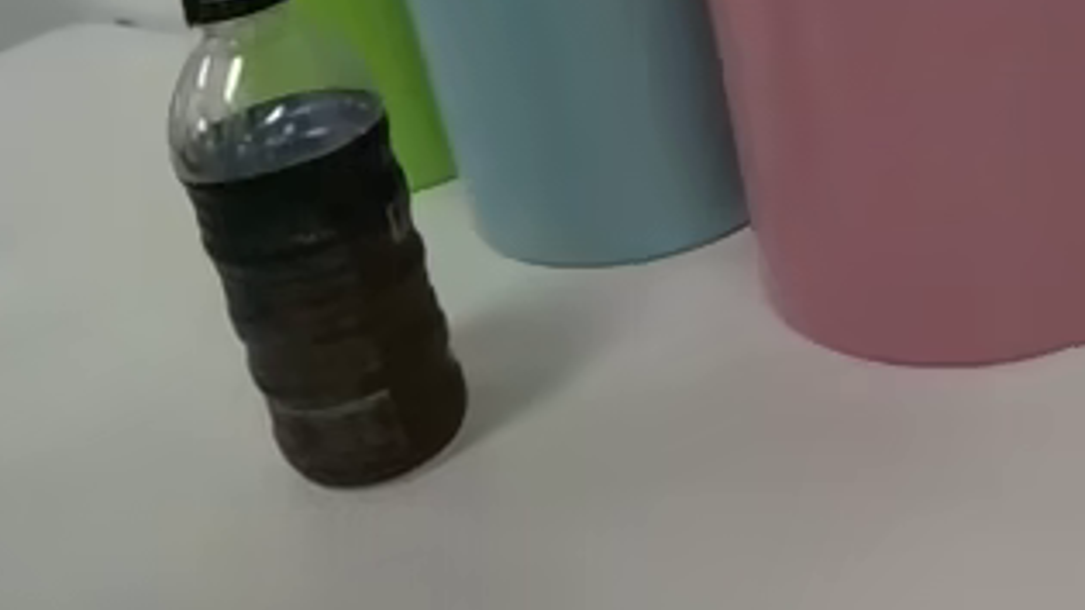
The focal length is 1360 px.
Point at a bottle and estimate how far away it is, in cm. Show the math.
Location: (304, 211)
Endpoints: (206, 240), (396, 169)
Span in the image = sqrt((396 - 206)^2 + (240 - 169)^2) = 203 px
Real span ≈ 6.3 cm
Distance = focal length * real span / span in the image = 1360 * 6.3 / 203 = 42.2 cm
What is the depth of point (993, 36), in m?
0.390
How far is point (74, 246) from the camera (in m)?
0.701
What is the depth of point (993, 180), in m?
0.413
